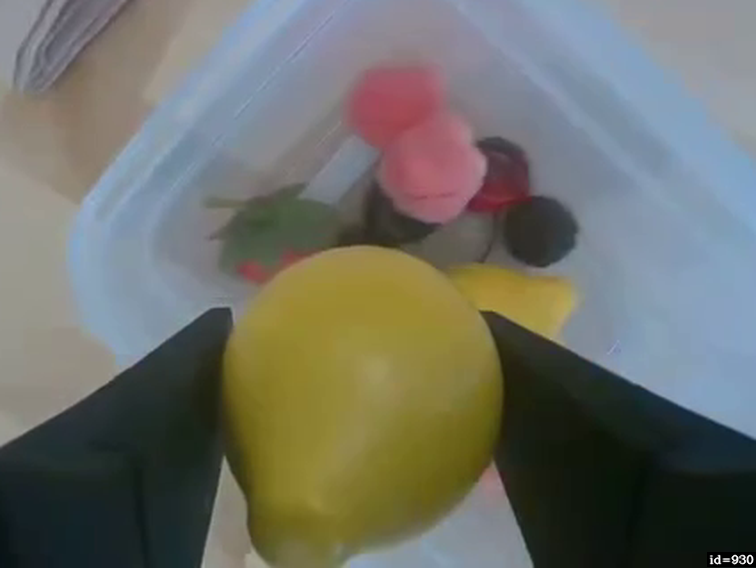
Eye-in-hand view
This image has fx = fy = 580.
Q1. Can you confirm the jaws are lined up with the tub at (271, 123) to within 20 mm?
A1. Nope

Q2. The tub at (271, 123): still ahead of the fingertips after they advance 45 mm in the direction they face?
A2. Yep

